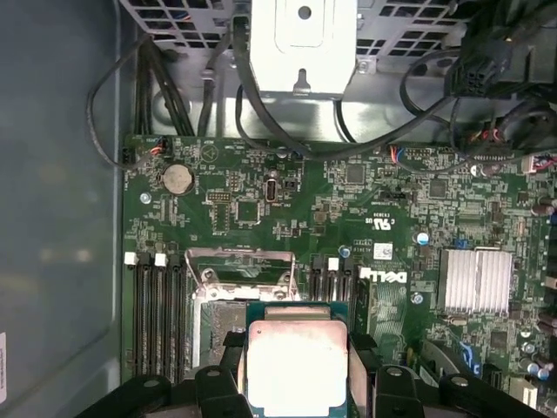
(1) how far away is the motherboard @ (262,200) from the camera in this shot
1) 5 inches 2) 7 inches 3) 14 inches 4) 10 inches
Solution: 4) 10 inches
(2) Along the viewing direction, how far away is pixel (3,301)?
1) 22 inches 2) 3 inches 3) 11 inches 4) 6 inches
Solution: 4) 6 inches
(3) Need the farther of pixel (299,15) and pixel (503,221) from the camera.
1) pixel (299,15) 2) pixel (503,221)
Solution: 2) pixel (503,221)
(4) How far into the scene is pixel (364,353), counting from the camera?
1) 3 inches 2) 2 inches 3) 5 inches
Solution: 3) 5 inches
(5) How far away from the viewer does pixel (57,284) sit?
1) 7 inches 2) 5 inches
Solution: 1) 7 inches
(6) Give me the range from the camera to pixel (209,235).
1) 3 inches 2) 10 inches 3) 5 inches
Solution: 2) 10 inches
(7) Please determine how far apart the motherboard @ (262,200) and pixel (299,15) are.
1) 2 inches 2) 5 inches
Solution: 2) 5 inches
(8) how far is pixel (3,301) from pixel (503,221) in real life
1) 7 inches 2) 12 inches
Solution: 2) 12 inches
